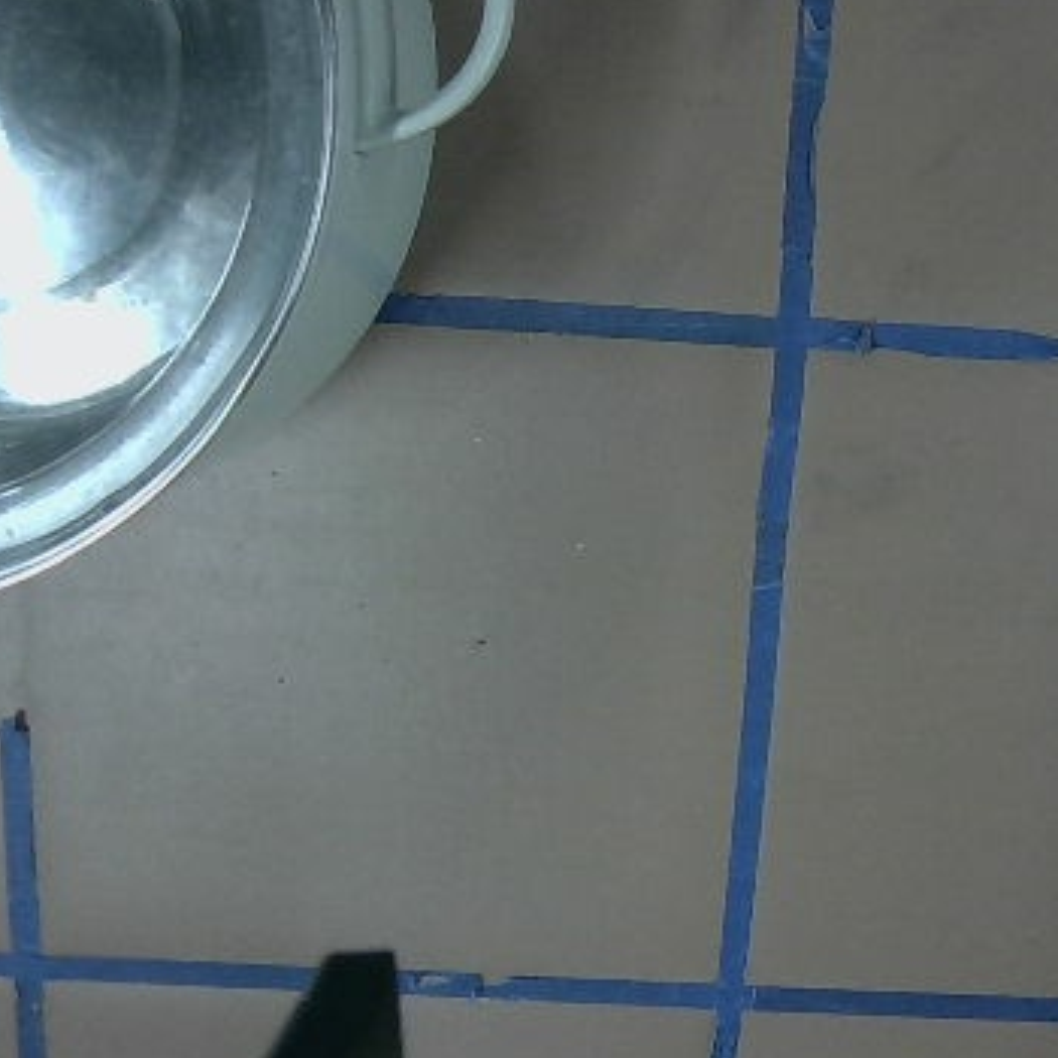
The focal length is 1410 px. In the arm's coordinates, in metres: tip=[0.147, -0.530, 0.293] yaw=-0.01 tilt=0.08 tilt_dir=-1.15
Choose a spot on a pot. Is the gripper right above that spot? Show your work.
Pot: at (92, 101)
Where the gripper would land: (721, 477)
Gap right in the image ≈ -0.165 m
Gap up in the image ≈ 0.116 m
Image right, in the arm's axes = (cos(yaw), sin(yaw)) = (cos(-0.01), sin(-0.01)) = (1.000, -0.010)
Image up, in the arm's axes = (-sin(yaw), cos(yaw)) = (0.010, 1.000)
Move = gap right * image right + gap up * image up = -0.165 * (1.000, -0.010) + 0.116 * (0.010, 1.000) = (-0.164, 0.118) m
Goal = tip + move = (0.147, -0.530) + (-0.164, 0.118) = (-0.017, -0.412) m
Length of the move = sqrt((-0.164)^2 + 0.118^2) = 0.202 m
Lined up (within 0.02 m)? 0.202 >= 0.02, so no
